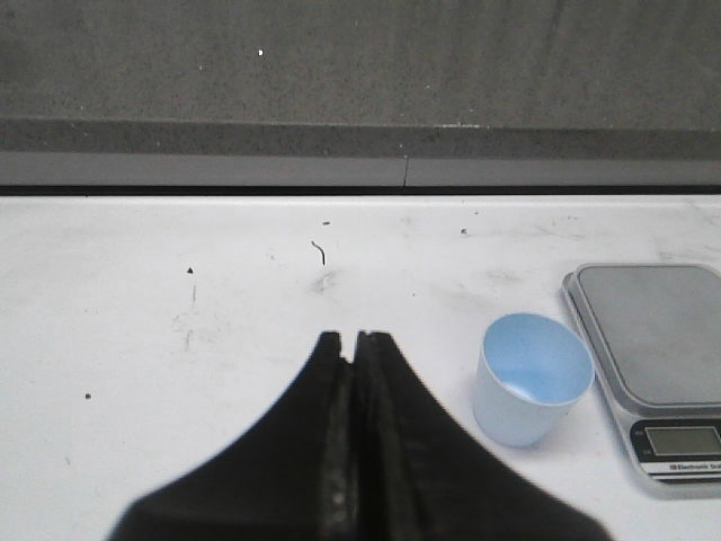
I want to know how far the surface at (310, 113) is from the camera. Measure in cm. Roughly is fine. Depth: 56 centimeters.
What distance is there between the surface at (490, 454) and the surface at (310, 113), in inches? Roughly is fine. It's about 20 inches.
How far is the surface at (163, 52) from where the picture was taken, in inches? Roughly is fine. Roughly 25 inches from the viewpoint.
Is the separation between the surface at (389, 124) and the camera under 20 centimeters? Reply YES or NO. NO
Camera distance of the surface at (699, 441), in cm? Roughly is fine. 41 centimeters or so.
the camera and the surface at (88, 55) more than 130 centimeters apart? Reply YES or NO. NO
